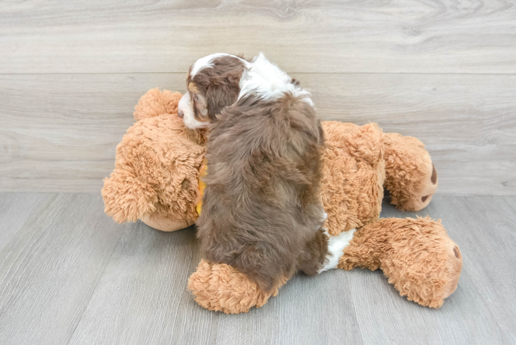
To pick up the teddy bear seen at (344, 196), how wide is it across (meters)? 0.263 meters.
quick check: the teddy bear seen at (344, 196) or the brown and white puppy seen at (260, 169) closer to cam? The brown and white puppy.
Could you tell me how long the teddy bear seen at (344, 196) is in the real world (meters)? 0.482 meters.
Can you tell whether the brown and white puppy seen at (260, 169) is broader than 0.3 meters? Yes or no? No.
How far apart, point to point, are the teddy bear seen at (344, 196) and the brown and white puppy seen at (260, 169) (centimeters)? 15.7 centimeters.
